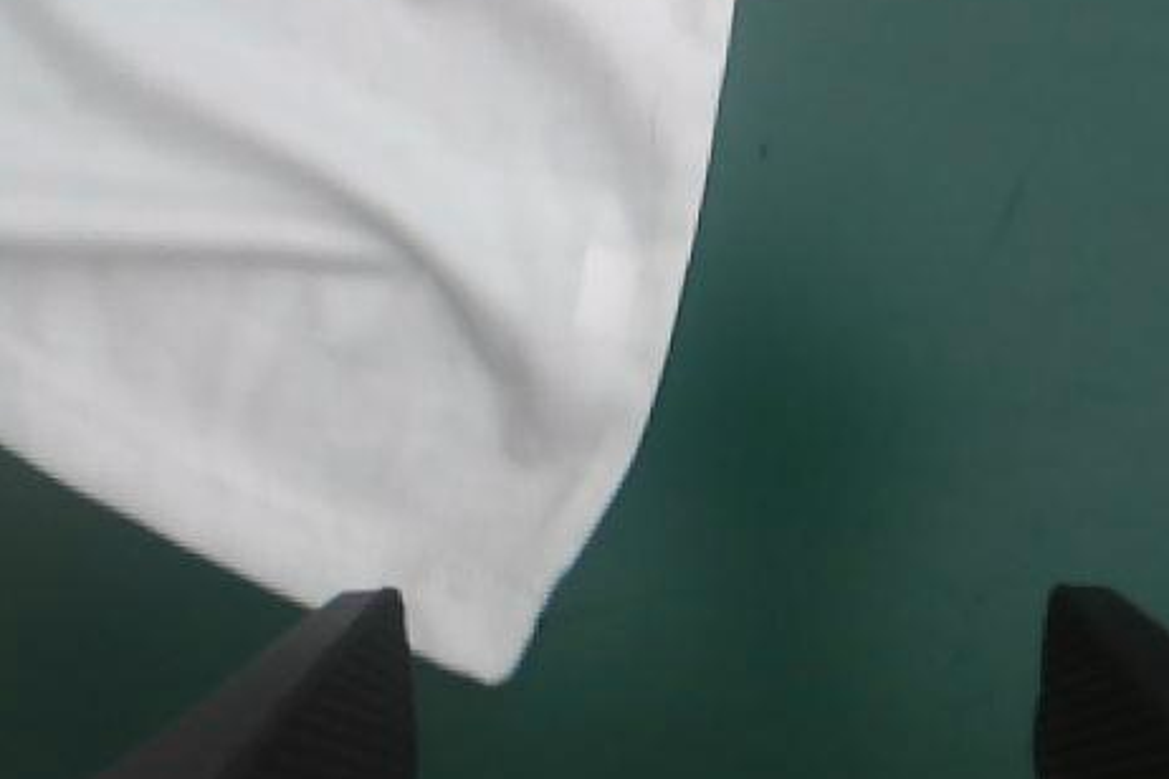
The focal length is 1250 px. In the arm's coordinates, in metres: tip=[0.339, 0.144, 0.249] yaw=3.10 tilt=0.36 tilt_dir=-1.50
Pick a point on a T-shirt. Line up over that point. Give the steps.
T-shirt: pixel (279, 180)
Going straight down, the gripper lands at: (738, 488)
Offset right in the picture ≈ -0.103 m
Offset up in the picture ≈ 0.068 m
Picture right, in the arm's axes = (cos(yaw), sin(yaw)) = (cos(3.10), sin(3.10)) = (-0.999, 0.042)
Picture up, in the arm's axes = (-sin(yaw), cos(yaw)) = (-0.042, -0.999)
Move = offset right × picture right + offset up × picture up = -0.103 × (-0.999, 0.042) + 0.068 × (-0.042, -0.999) = (0.100, -0.072) m
Target = tip + move = (0.339, 0.144) + (0.100, -0.072) = (0.439, 0.072) m
Length of the move = √(0.100² + (-0.072)²) = 0.123 m
Lined up before the move (within 0.02 m)? 0.123 ≥ 0.02, so no
